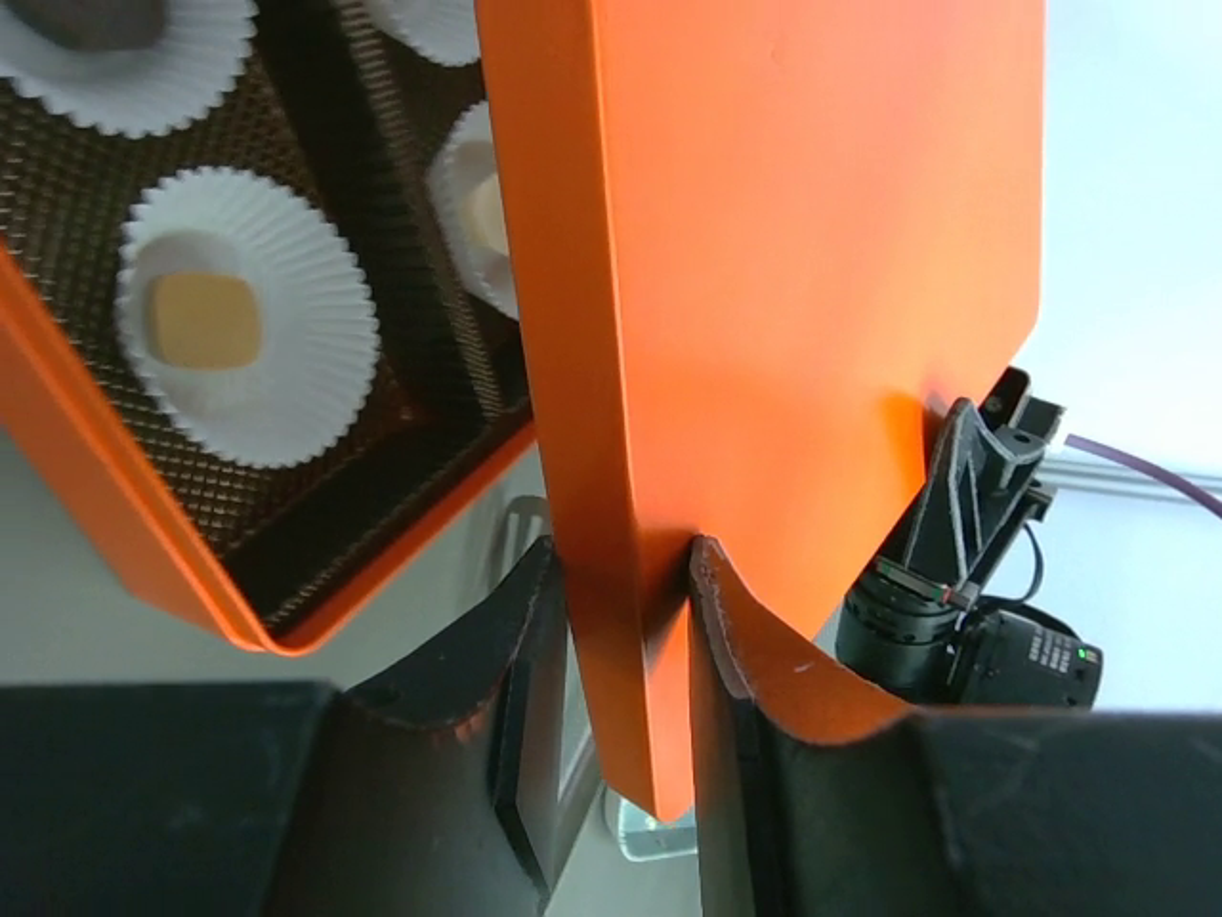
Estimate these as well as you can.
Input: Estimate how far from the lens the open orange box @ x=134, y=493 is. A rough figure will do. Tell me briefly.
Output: 15 centimeters.
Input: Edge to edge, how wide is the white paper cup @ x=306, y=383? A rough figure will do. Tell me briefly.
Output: I'd say 7 centimeters.
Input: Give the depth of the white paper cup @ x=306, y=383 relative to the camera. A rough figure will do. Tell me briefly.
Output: Depth: 21 centimeters.
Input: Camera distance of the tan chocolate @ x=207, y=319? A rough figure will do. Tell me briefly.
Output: 19 centimeters, roughly.
